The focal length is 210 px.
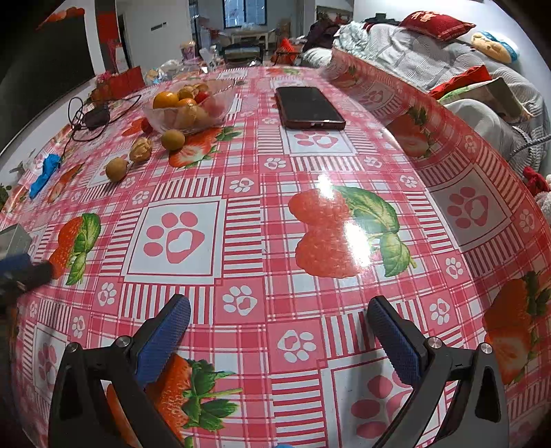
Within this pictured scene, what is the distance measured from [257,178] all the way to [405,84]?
0.814 ft

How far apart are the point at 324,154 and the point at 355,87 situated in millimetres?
256

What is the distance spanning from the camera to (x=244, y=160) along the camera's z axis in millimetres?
188

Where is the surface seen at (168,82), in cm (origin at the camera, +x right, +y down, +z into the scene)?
(-30.9, -43.4, 42.8)

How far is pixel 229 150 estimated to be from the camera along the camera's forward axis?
7.80 inches

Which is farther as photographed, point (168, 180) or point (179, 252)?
point (168, 180)

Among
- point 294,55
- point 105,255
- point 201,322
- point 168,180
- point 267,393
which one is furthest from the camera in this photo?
point 294,55

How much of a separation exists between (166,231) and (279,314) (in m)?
0.099

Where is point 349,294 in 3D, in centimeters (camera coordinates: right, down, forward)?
(4.2, 3.4, 11.6)

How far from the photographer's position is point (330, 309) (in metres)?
0.111

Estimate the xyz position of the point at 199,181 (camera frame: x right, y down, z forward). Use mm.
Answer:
(-68, -46, 171)

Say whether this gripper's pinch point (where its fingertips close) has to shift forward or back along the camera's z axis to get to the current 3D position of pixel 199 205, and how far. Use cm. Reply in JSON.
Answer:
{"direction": "forward", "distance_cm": 2.6}

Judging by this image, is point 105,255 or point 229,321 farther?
point 105,255

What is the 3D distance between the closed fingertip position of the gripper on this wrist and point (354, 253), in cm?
5.5

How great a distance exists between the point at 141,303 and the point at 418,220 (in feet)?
0.694

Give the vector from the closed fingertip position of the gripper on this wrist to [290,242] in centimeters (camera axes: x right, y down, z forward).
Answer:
(0.7, -3.2, 0.7)

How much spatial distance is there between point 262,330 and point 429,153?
24.0 cm

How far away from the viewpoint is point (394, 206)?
0.154 meters

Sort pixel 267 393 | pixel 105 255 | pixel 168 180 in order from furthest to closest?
1. pixel 168 180
2. pixel 105 255
3. pixel 267 393

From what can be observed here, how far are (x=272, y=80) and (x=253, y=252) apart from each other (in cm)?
41.6

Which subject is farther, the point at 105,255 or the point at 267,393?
the point at 105,255

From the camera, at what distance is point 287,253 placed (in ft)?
0.432

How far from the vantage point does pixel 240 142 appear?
20.6cm

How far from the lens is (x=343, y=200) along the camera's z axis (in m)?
0.158

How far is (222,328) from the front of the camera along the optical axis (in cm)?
10.5

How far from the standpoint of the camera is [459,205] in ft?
0.468

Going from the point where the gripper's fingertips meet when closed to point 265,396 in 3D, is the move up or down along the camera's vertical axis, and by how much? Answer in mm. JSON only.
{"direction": "down", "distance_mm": 44}
